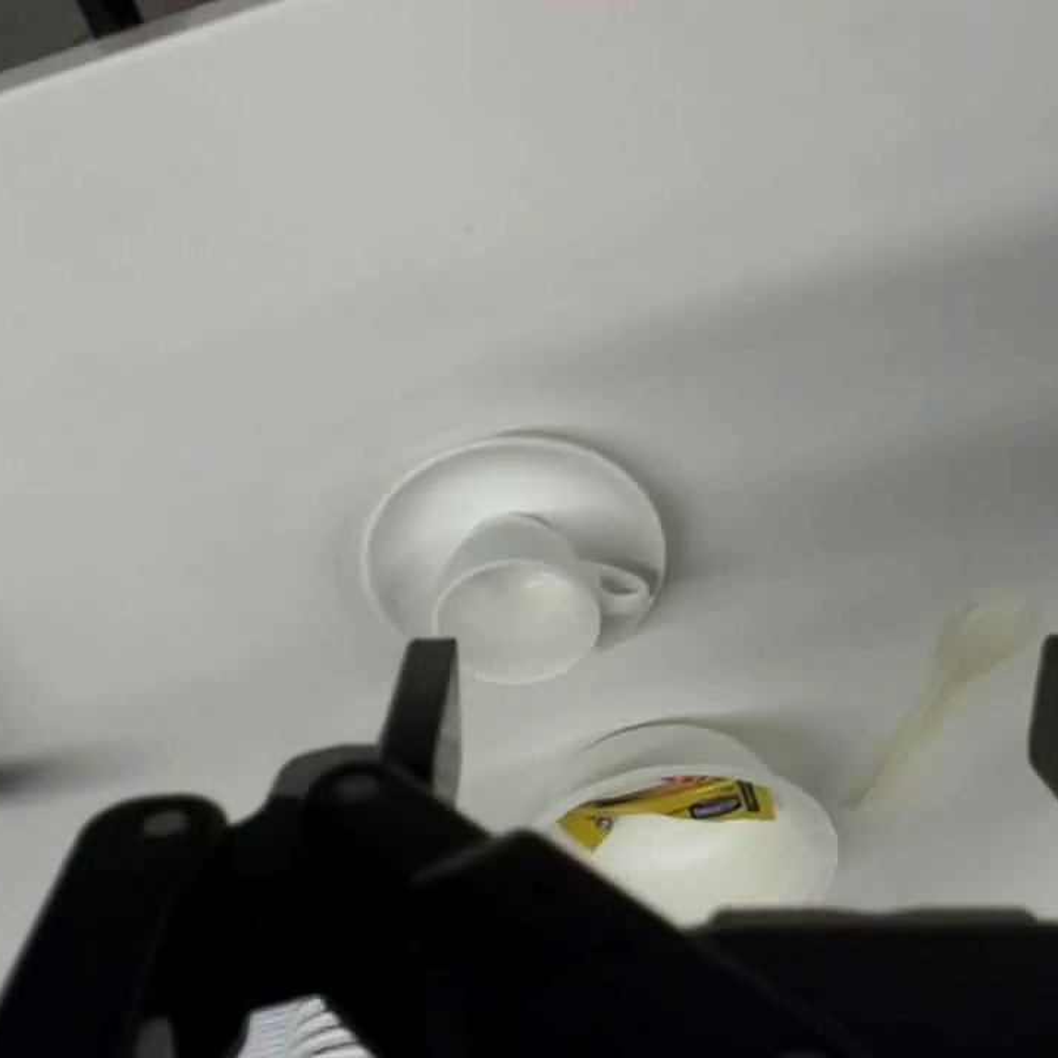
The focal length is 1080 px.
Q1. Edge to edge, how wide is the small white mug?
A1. about 6.7 cm

